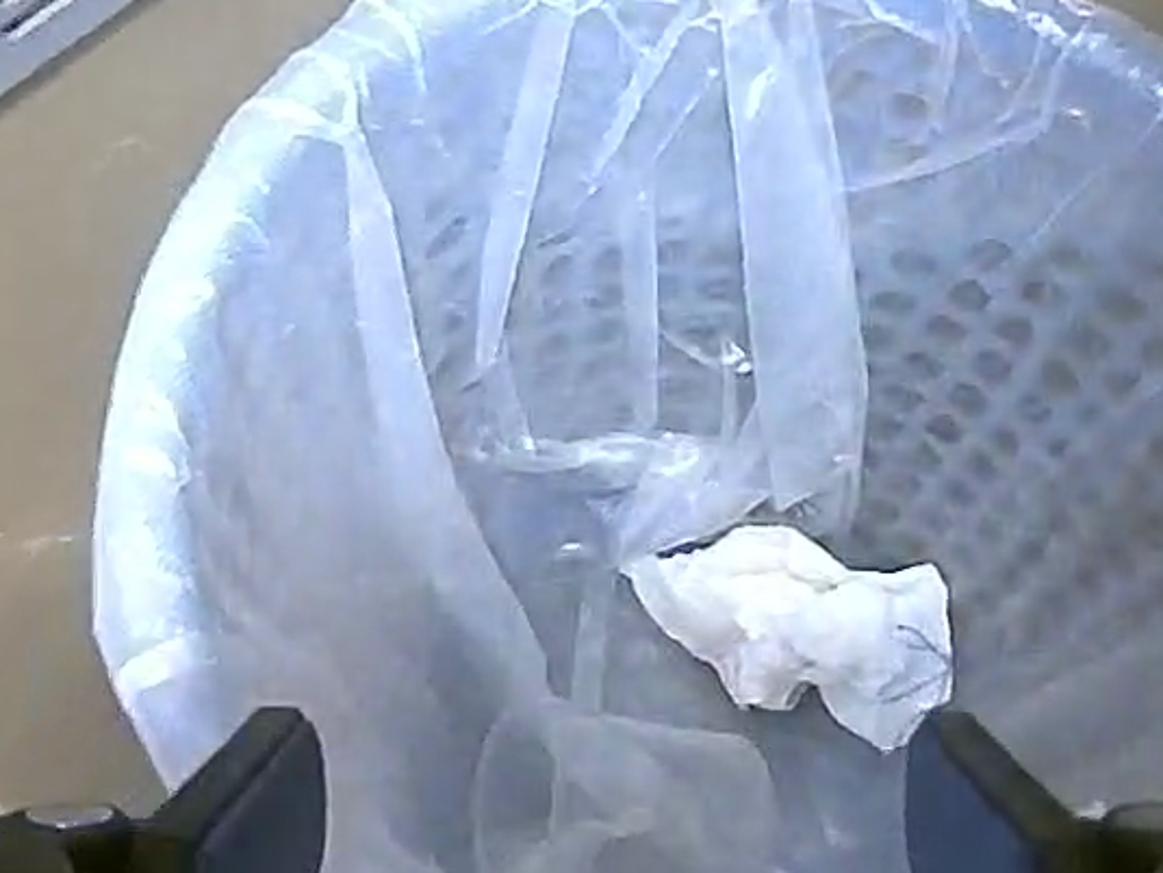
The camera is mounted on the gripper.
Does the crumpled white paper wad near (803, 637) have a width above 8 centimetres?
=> No.
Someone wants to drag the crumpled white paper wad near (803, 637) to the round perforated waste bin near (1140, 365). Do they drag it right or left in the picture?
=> right
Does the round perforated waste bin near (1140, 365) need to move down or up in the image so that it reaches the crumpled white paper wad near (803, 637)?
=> down
